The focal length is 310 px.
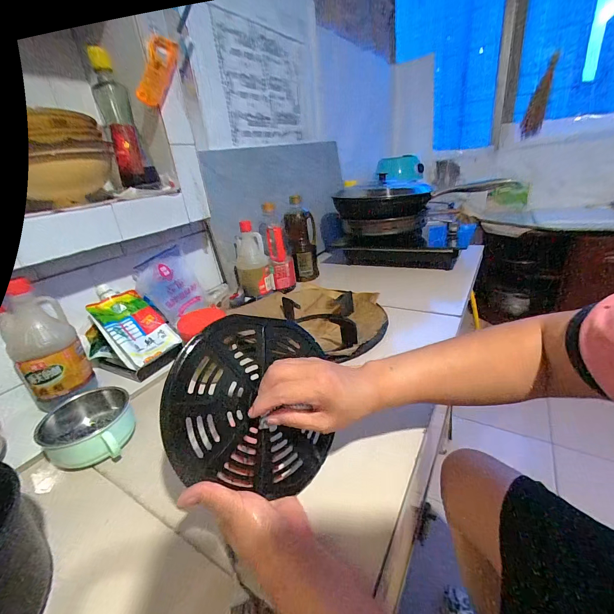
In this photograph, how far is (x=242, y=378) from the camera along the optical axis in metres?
0.336

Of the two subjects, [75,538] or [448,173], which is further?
[448,173]

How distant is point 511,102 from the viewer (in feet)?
6.577

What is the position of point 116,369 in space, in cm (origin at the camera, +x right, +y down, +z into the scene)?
(-35.8, 11.9, 58.6)

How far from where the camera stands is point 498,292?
1.698 meters

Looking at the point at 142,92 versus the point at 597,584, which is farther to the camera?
the point at 142,92

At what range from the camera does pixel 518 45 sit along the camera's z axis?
1732 millimetres

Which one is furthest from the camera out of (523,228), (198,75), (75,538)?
(523,228)

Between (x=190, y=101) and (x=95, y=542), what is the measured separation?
790 millimetres

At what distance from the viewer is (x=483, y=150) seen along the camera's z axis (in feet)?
5.678

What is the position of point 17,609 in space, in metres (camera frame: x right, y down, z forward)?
(-0.252, 0.264, 0.271)

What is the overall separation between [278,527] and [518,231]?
181.1 cm

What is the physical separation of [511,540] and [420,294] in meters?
0.980

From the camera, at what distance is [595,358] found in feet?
0.856

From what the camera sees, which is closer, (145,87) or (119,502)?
(119,502)

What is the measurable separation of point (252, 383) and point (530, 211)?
2091 millimetres

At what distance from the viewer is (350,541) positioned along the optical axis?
11.85 inches

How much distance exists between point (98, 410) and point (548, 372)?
1.933 ft

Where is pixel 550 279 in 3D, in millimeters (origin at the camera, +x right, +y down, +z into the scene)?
(1228, -141, 1570)

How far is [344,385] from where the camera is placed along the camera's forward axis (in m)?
0.309

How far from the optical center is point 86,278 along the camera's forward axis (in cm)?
58.5

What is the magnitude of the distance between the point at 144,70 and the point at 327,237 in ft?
2.056

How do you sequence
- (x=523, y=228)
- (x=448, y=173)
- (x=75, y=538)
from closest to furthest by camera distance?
(x=75, y=538) → (x=523, y=228) → (x=448, y=173)
